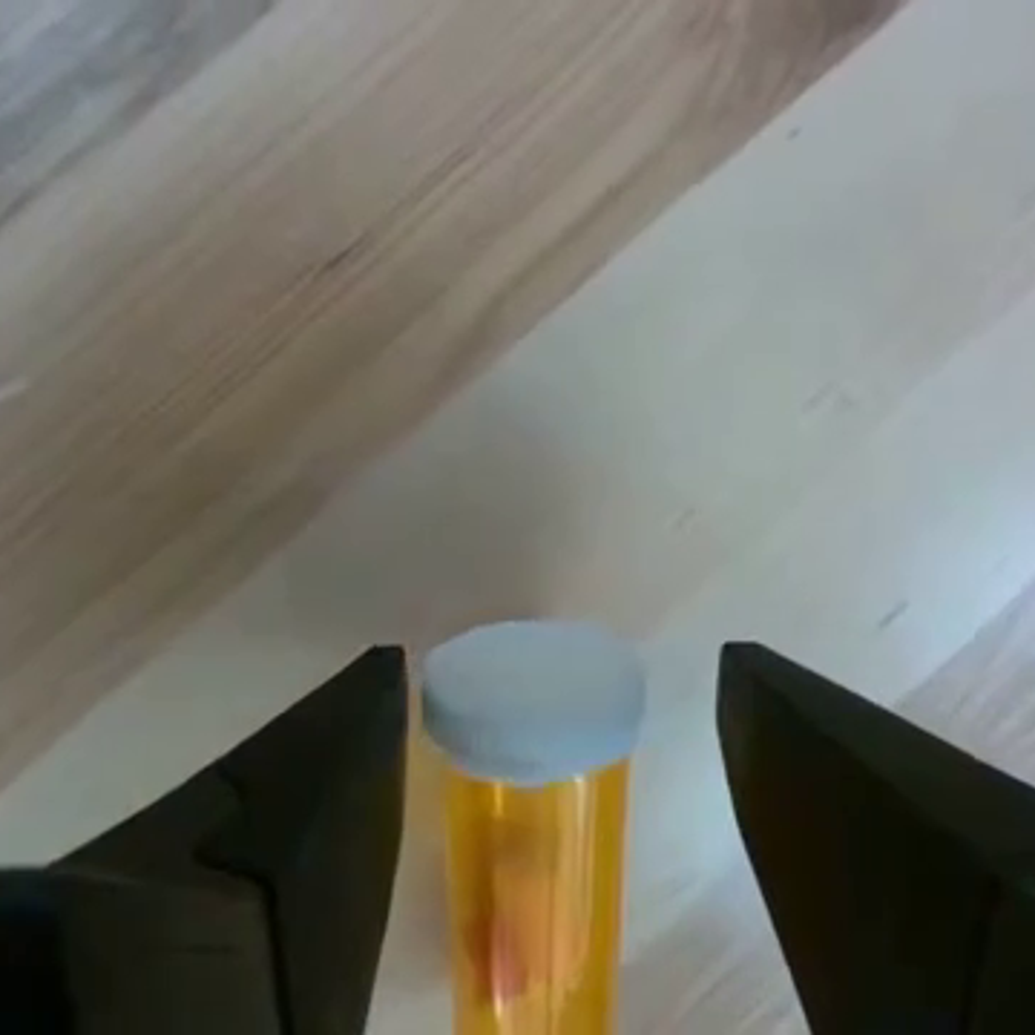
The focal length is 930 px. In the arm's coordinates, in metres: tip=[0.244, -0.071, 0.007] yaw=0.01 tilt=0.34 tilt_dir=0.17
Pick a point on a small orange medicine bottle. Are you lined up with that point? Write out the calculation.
Small orange medicine bottle: at (527, 846)
Where the gripper would land: (564, 688)
Error right in the image ≈ -0.006 m
Error up in the image ≈ -0.018 m
Image right, in the arm's axes = (cos(yaw), sin(yaw)) = (cos(0.01), sin(0.01)) = (1.000, 0.010)
Image up, in the arm's axes = (-sin(yaw), cos(yaw)) = (-0.010, 1.000)
Move = error right * image right + error up * image up = -0.006 * (1.000, 0.010) + (-0.018) * (-0.010, 1.000) = (-0.006, -0.018) m
Goal = tip + move = (0.244, -0.071) + (-0.006, -0.018) = (0.238, -0.089) m
Distance to move = sqrt((-0.006)^2 + (-0.018)^2) = 0.019 m
Lined up (within 0.02 m)? 0.019 < 0.02, so yes
